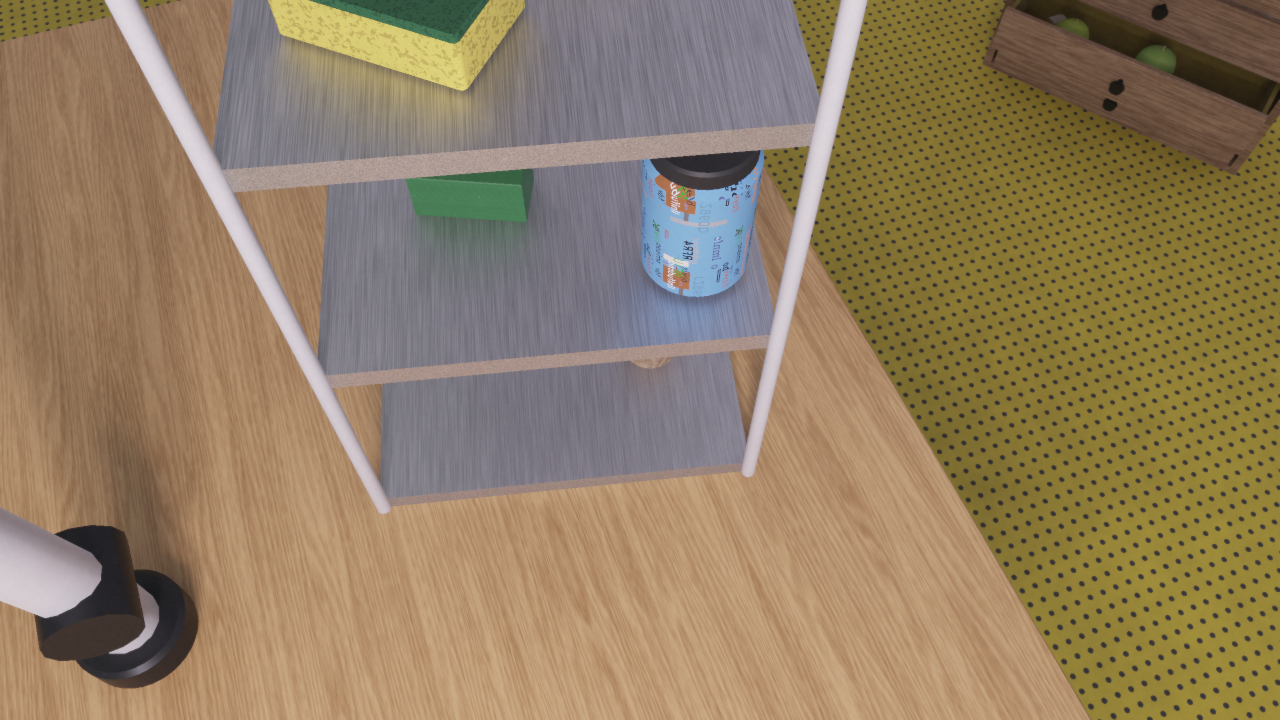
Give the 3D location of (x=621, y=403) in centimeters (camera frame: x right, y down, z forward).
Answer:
(-1.6, 3.8, 88.5)

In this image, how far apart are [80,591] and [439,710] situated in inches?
10.27

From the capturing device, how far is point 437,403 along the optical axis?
0.884 metres

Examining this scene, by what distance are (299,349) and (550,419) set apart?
0.286m

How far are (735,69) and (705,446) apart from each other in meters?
0.396

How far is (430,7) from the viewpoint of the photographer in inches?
19.94

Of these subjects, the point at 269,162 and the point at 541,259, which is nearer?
the point at 269,162

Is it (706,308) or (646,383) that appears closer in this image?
(706,308)

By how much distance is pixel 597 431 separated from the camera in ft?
2.858

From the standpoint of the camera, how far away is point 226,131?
51.3cm

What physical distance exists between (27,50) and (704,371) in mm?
842

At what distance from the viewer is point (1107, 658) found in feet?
5.019

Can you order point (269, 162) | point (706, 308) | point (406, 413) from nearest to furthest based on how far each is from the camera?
point (269, 162)
point (706, 308)
point (406, 413)

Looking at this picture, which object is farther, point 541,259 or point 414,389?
point 414,389

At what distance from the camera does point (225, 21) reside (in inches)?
45.52

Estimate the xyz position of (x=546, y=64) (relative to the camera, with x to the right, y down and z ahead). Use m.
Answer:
(-0.049, -0.155, 0.540)

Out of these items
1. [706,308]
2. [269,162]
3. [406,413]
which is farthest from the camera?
[406,413]

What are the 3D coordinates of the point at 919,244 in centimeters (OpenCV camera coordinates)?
(52.6, -21.7, 193.2)

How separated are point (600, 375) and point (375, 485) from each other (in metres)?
0.215

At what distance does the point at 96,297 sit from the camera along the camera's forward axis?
0.959 metres

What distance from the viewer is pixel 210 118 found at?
107.9cm

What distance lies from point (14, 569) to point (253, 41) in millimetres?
347

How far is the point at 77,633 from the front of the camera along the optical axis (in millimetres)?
679
